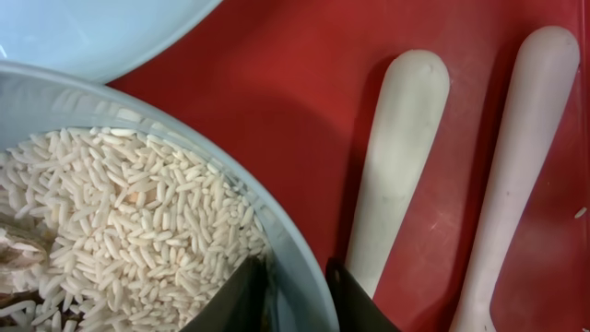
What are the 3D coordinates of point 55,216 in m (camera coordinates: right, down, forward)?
(-0.063, 0.013, 0.078)

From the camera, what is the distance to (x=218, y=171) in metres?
0.086

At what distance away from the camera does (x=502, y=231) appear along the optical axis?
0.109 metres

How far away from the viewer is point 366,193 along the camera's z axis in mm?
100

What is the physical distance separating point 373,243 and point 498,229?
4.8cm

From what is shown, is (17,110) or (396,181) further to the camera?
(396,181)

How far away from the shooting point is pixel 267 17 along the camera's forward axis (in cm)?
9.1

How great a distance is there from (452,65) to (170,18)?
3.53 inches

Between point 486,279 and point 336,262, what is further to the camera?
point 486,279

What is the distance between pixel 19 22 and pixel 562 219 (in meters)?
0.194

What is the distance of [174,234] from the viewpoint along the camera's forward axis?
8.4 centimetres

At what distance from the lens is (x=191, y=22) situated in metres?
0.079

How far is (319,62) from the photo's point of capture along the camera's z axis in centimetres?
9.5

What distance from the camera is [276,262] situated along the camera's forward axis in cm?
8.9

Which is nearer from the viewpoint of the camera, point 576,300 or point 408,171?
point 408,171

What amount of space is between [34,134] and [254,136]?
57 mm

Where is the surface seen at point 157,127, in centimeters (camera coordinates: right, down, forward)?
(-3.6, -1.0, 7.8)
